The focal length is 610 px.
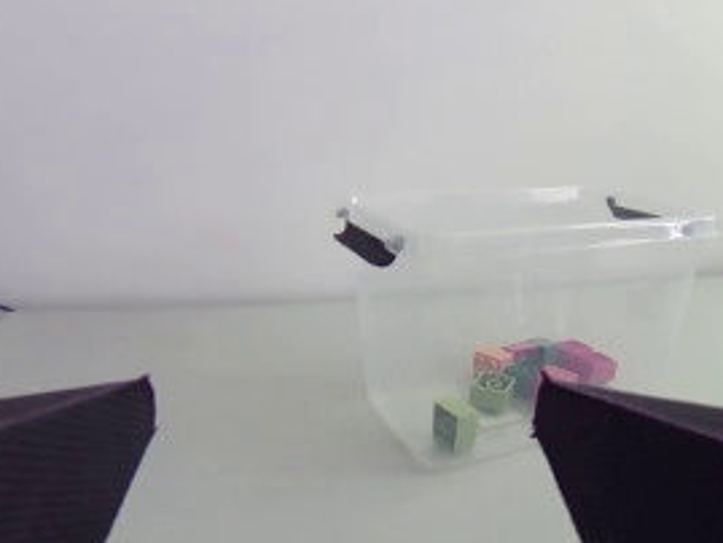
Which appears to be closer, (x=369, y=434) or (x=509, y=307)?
(x=509, y=307)

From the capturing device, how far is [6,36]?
665 mm

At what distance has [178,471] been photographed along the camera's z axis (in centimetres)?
41.4

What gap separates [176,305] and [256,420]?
1.120 feet

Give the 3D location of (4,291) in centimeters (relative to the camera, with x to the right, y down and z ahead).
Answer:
(-50.1, 3.4, 75.3)

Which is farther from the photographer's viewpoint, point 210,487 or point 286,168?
point 286,168

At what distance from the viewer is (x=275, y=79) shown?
745 mm

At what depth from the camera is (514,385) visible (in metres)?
0.42

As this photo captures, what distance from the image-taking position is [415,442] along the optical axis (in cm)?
43.4

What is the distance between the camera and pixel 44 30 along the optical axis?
26.53 inches

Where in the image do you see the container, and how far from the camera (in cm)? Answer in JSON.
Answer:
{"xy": [525, 315], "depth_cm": 39.5}

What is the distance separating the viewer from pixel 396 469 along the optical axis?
0.43 m

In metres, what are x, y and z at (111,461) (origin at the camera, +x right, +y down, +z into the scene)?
(-0.038, 0.030, 0.085)

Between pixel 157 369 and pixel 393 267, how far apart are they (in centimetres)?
31.7

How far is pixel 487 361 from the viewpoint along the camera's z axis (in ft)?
1.30

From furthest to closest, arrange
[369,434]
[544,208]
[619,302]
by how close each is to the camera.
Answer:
1. [544,208]
2. [369,434]
3. [619,302]

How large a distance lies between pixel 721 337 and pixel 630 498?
698 mm

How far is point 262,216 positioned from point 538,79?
42.8 cm
